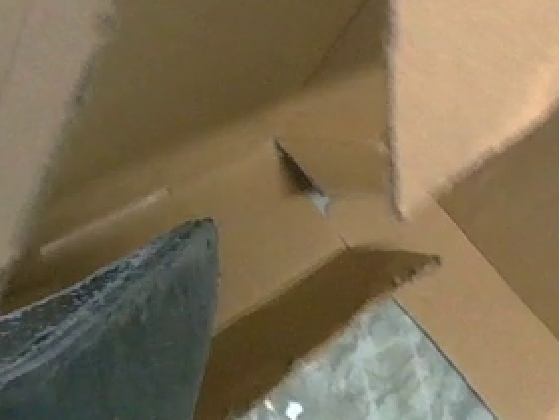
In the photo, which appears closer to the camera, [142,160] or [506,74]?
[506,74]

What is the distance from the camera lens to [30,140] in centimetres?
15.4

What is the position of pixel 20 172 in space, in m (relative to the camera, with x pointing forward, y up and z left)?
(0.163, 0.007, 0.044)

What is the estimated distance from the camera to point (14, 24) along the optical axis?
14.8cm

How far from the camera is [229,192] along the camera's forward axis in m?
0.394

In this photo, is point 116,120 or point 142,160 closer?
point 116,120

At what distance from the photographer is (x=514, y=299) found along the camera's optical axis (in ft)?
1.425

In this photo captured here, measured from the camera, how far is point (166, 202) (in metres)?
0.378

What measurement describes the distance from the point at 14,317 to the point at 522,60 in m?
0.082

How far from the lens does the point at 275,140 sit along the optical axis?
405 mm

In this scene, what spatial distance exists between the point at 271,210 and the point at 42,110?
25.3 cm

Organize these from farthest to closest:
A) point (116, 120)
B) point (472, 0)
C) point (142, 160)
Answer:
point (142, 160)
point (116, 120)
point (472, 0)

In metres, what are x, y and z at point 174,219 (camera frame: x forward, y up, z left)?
(0.377, -0.003, 0.042)

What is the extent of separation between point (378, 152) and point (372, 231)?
0.043m

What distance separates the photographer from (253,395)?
0.962ft

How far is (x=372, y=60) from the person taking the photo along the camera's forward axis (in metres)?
0.390

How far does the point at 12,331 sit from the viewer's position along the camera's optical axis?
4.07 inches

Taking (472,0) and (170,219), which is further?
(170,219)

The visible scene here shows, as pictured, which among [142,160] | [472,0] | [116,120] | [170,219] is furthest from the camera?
[170,219]

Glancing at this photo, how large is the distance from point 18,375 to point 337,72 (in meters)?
0.324

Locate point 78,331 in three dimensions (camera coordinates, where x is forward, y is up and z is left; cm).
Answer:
(10.2, -1.3, 2.1)

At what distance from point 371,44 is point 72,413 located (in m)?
0.305

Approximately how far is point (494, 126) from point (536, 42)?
17 millimetres
